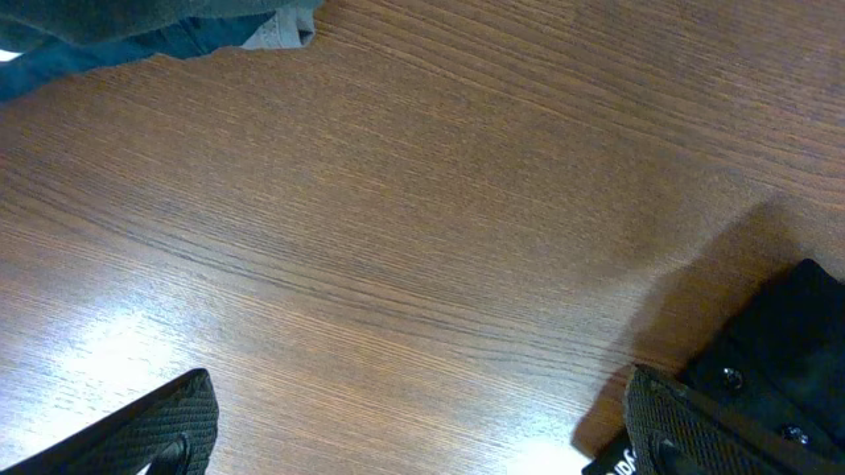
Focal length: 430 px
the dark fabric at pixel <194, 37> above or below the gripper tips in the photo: Above.
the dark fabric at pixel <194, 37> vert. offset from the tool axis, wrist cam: 6.9 cm up.
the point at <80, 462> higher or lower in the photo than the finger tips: Lower.
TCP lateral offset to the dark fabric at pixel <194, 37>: 11.2 cm to the left.
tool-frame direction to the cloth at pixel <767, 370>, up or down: Down.
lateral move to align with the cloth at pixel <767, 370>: 20.2 cm to the right.
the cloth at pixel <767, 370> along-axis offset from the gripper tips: 11.9 cm.
